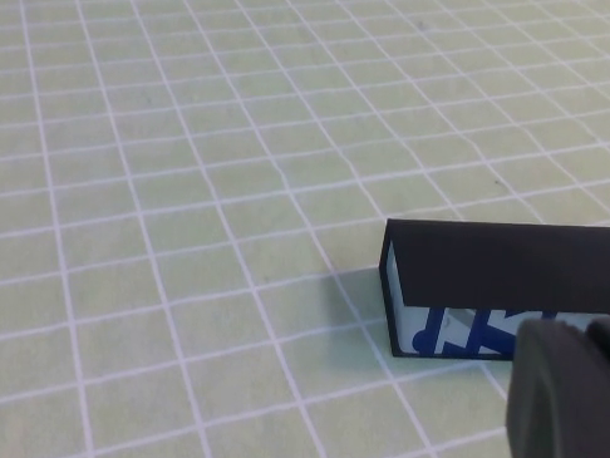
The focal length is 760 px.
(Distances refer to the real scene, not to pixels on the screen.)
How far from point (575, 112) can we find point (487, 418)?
325 mm

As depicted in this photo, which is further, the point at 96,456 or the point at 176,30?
the point at 176,30

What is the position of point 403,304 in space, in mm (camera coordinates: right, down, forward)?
(47, 36, 366)

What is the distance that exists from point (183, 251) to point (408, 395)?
0.156 metres

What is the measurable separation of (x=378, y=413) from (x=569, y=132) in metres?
0.314

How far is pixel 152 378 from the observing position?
366mm

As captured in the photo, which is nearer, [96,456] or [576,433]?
[576,433]

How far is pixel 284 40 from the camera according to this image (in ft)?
2.197

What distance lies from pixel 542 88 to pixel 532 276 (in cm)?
29.2

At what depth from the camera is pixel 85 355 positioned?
37.5 centimetres

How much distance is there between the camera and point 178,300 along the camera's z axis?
1.342 ft

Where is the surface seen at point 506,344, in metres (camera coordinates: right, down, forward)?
(0.099, 0.057, 0.379)

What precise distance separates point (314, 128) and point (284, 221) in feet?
0.375

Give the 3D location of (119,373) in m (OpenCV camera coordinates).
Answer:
(-0.090, 0.070, 0.367)

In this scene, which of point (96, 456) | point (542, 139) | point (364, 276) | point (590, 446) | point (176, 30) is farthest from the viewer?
point (176, 30)

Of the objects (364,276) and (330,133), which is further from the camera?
(330,133)

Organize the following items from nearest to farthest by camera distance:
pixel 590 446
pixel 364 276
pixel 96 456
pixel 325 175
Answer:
pixel 590 446
pixel 96 456
pixel 364 276
pixel 325 175

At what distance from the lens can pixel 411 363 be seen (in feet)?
1.256

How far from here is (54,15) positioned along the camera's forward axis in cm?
68.5

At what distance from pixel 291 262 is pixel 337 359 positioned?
0.249 feet

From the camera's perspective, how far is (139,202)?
0.474 meters

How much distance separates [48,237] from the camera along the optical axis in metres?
0.443

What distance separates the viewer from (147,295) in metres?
0.410
